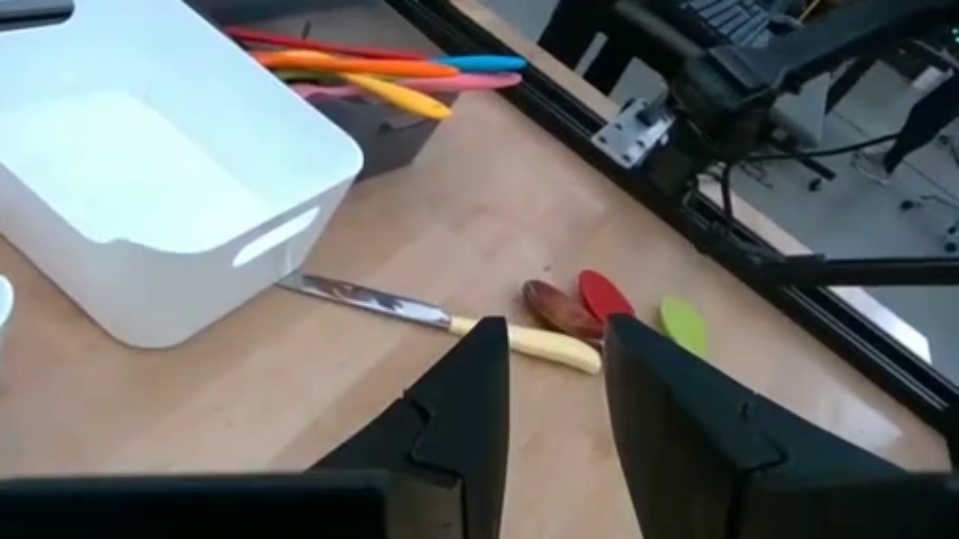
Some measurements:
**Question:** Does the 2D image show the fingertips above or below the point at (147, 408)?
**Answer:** above

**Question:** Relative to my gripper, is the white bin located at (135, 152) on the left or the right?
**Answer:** left

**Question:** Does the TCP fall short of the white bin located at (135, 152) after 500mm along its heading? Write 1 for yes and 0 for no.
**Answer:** 0

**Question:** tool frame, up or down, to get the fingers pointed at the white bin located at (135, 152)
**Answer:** down

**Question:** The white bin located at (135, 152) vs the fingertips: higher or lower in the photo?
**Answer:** higher

